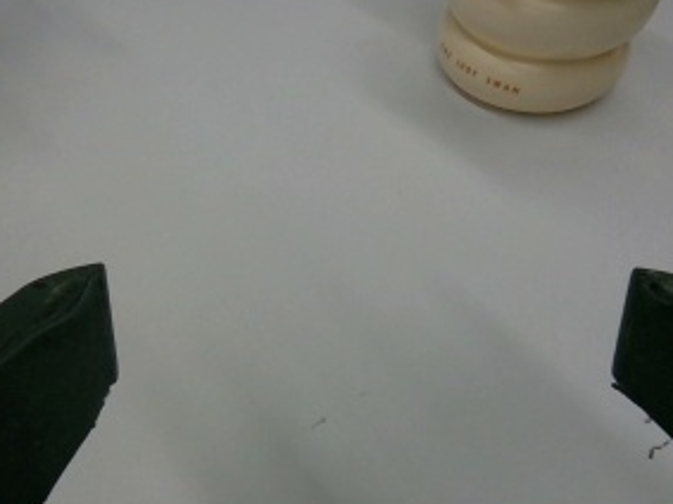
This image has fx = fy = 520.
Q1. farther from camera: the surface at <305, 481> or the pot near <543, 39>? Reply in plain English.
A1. The pot near <543, 39> lies farther out.

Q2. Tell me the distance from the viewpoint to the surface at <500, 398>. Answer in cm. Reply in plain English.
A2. The camera is 19.0cm from the surface at <500, 398>.

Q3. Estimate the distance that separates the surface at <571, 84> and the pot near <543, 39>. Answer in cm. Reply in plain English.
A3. 3.2cm or so.

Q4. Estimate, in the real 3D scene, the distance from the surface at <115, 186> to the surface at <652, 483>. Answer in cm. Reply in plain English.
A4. ~25.2cm

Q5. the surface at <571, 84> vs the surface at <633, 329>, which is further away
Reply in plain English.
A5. The surface at <571, 84> is deeper.

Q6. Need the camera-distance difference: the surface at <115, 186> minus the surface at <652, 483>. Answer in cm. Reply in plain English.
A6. About 7.9cm further away.

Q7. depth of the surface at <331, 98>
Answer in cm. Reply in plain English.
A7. 29.1cm, roughly.

